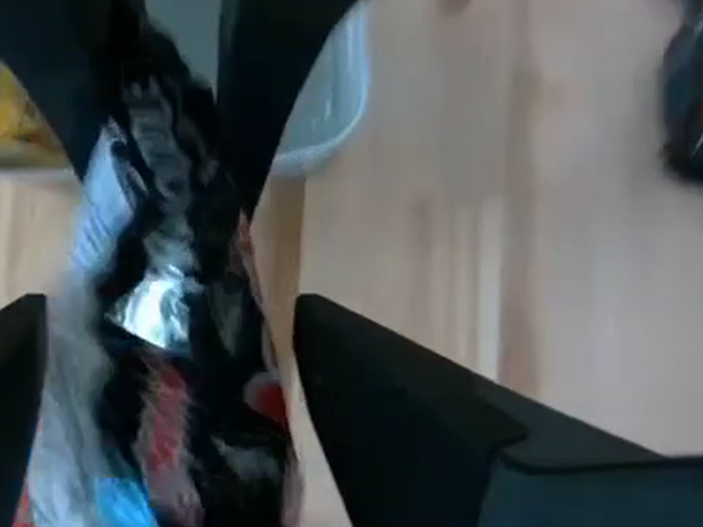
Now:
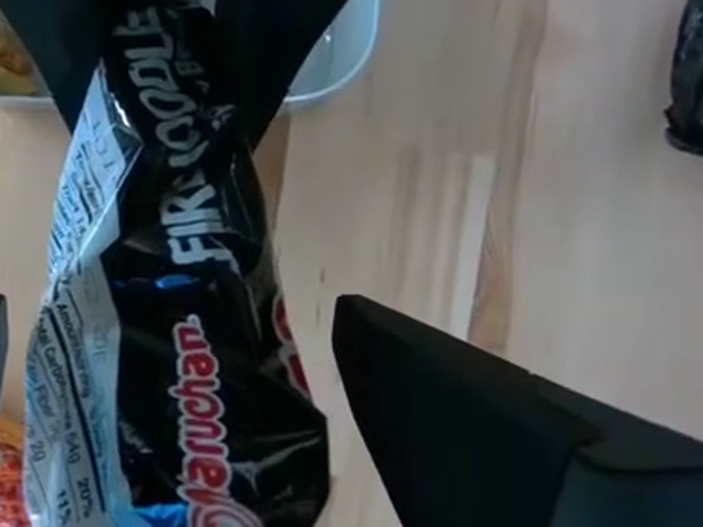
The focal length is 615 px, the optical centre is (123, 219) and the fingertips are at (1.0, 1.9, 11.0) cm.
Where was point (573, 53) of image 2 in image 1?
[563, 103]
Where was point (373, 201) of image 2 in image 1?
[392, 250]
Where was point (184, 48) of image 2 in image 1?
[182, 112]
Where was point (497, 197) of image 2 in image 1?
[511, 239]
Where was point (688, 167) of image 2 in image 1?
[687, 198]
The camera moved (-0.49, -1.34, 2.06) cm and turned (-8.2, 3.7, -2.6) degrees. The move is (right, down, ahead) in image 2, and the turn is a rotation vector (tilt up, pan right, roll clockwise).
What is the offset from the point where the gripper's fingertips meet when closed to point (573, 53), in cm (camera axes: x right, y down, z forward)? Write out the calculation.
In image 1: (563, 103)
Lens distortion: small
Without the rotation = (563, 103) rotated by (8.2, -3.7, 2.6) degrees = (526, 35)
Shift in x = 526 - 573 = -47 px
Pixels from centre = 526 - 123 = 403 px
Depth = (focal length * move right - pixels from centre * move ahead) / shift = (615 * (-0.49) - 403 * 2.06) / (-47) = (-301.35 - 830.18) / (-47) = -1131.53 / (-47) = 24.1 cm
Right of the camera: about 17.9 cm
Down from the camera: about -6.6 cm
Offset = (right, down, depth) - fingertips = (17.9, -6.6, 24.1) - (1.0, 1.9, 11.0) = (16.9, -8.5, 13.1) cm
Between the fingers? no
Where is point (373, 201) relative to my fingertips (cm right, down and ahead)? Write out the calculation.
In image 1: (392, 250)
Lens distortion: small
Without the rotation = (392, 250) rotated by (8.2, -3.7, 2.6) degrees = (347, 173)
Shift in y = 173 - 201 = -28 px
Pixels from centre = 173 - 219 = -46 px
Depth = (focal length * move down - pixels from centre * move ahead) / shift = (615 * (-1.34) - (-46) * 2.06) / (-28) = (-824.1 - (-94.76)) / (-28) = -729.34 / (-28) = 26.0 cm
Right of the camera = (x - centre x) * depth / focal length = (373 - 123) * 26.0 / 615 = 10.6 cm
Down from the camera = (y - centre y) * depth / focal length = (201 - 219) * 26.0 / 615 = -0.8 cm
Offset = (right, down, depth) - fingertips = (10.6, -0.8, 26.0) - (1.0, 1.9, 11.0) = (9.6, -2.7, 15.0) cm
Between the fingers? no
